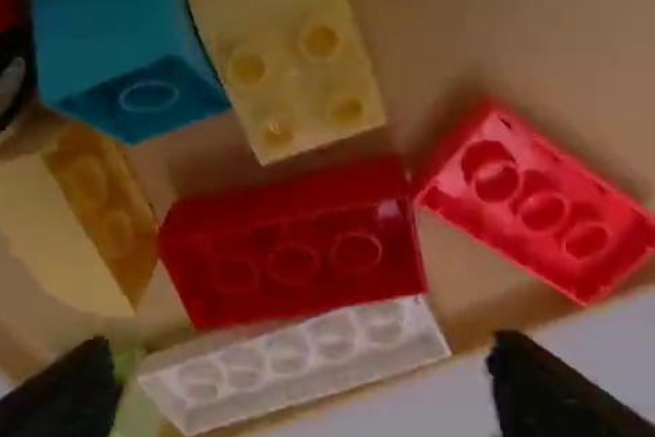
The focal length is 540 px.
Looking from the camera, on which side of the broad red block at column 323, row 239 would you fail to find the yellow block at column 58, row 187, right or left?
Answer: right
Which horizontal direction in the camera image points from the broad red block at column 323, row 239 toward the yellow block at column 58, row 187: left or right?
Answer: left
